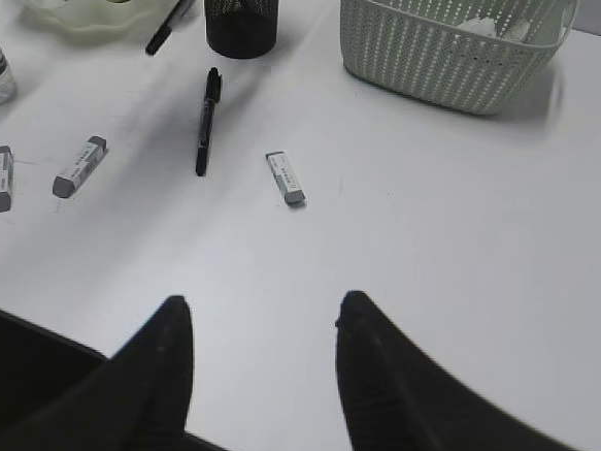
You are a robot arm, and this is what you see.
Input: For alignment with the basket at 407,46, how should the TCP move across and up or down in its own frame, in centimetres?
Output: Right by 12.8 cm / up by 3.4 cm.
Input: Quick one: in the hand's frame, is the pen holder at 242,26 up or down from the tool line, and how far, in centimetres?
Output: Up by 4.9 cm.
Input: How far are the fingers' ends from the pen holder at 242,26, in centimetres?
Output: Around 42.6 cm.
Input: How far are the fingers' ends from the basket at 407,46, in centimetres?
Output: Around 38.9 cm.
